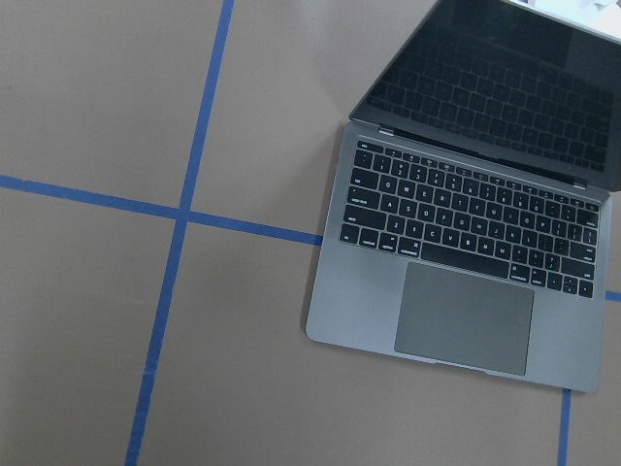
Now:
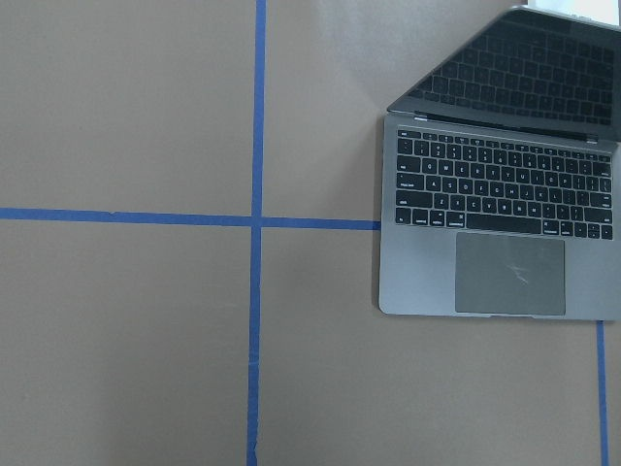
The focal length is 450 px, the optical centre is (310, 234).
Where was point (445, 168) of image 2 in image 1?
[406, 189]
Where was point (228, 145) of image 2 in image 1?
[167, 128]
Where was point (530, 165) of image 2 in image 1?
[504, 201]
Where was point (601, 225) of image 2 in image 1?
[579, 280]
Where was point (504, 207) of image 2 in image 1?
[467, 242]
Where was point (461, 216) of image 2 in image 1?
[416, 244]
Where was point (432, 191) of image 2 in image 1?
[386, 212]
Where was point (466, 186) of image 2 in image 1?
[426, 213]
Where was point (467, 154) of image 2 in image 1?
[433, 178]
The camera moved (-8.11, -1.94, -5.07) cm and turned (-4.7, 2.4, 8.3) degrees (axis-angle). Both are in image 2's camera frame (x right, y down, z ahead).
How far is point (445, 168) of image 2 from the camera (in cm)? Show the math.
Match in image 1: (406, 189)
Lens distortion: small
Corrected for the turn = (406, 189) rotated by (4.7, -2.4, -8.3) degrees = (377, 140)
Shift in x = 377 − 445 = -68 px
Pixels from centre = 377 − 310 = 67 px
Depth = (focal length × move right − pixels from centre × move ahead) ÷ shift = (450 × (-8.11) − 67 × (-5.07)) ÷ (-68) = (-3649.5 − (-339.69)) ÷ (-68) = -3309.81 ÷ (-68) = 48.7 cm
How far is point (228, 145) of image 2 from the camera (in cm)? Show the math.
Match in image 1: (167, 128)
Lens distortion: small
Corrected for the turn = (167, 128) rotated by (4.7, -2.4, -8.3) degrees = (126, 111)
Shift in x = 126 − 228 = -102 px
Pixels from centre = 126 − 310 = -184 px
Depth = (focal length × move right − pixels from centre × move ahead) ÷ shift = (450 × (-8.11) − (-184) × (-5.07)) ÷ (-102) = (-3649.5 − 932.88) ÷ (-102) = -4582.38 ÷ (-102) = 44.9 cm
